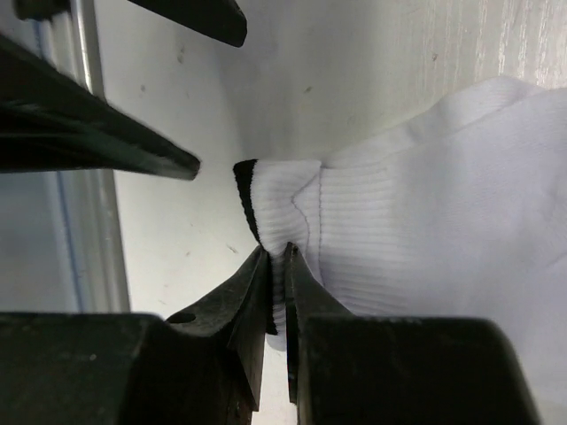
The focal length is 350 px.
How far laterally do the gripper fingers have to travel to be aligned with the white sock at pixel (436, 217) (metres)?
right 0.057
